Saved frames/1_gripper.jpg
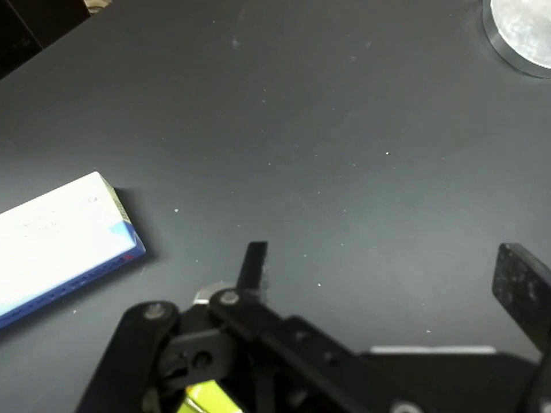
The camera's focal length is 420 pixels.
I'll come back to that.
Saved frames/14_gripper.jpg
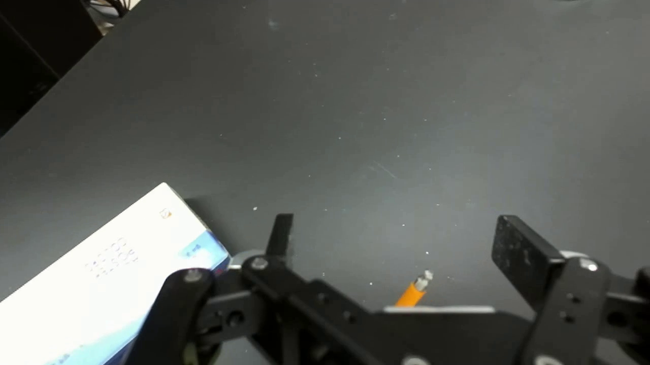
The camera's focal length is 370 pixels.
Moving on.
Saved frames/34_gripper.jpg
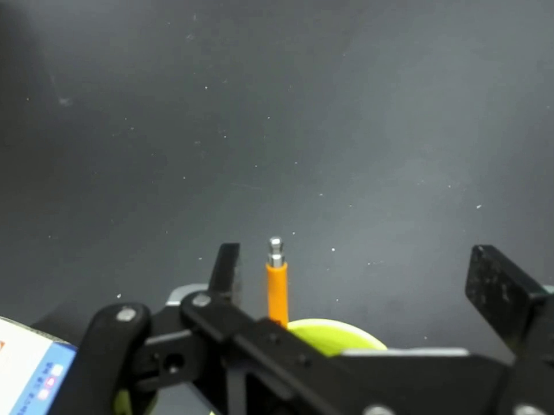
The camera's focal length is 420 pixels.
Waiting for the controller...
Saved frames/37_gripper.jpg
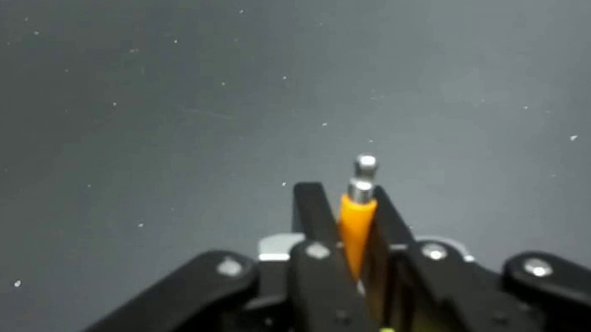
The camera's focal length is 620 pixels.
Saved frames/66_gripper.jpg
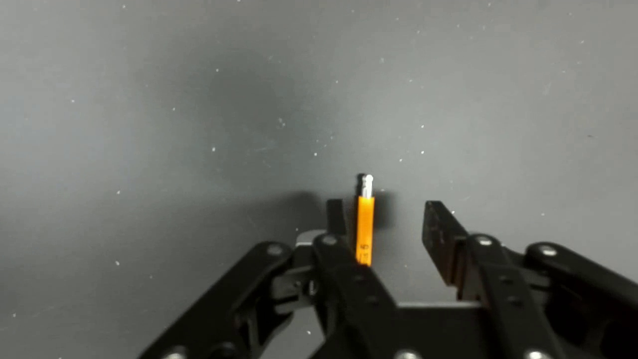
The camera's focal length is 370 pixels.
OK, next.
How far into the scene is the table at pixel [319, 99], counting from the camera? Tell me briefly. Roughly 18.1 cm.
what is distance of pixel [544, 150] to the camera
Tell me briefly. Maybe 20.8 cm.
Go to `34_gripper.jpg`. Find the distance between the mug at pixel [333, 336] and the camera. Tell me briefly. The mug at pixel [333, 336] sits about 18.3 cm away.
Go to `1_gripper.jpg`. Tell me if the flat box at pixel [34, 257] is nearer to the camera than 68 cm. Yes
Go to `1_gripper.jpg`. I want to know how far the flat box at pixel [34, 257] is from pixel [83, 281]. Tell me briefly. Approximately 4.4 cm.
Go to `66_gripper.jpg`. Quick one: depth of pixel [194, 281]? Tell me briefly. Close to 18.2 cm.
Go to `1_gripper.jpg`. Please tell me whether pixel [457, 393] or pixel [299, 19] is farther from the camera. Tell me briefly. The more distant is pixel [299, 19].
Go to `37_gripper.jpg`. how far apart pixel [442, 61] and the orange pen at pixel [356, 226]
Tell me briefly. I'd say 19.6 cm.
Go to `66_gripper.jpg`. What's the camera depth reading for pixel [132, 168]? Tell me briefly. 17.0 cm from the camera.
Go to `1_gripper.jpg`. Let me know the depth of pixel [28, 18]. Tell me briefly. Approximately 54.1 cm.
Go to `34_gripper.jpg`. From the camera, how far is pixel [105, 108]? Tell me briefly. It's about 36.9 cm away.
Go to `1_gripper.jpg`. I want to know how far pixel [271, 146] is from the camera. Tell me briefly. Roughly 43.0 cm.
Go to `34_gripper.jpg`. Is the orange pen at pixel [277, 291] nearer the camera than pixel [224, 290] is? No
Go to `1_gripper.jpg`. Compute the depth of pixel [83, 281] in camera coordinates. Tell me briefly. The camera is 36.7 cm from pixel [83, 281].
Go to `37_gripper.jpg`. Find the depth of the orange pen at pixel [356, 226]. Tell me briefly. Looks like 15.6 cm.
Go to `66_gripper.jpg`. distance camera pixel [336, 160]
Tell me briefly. 18.7 cm, roughly.
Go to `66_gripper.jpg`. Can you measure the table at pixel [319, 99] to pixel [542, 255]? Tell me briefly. Approximately 11.5 cm.
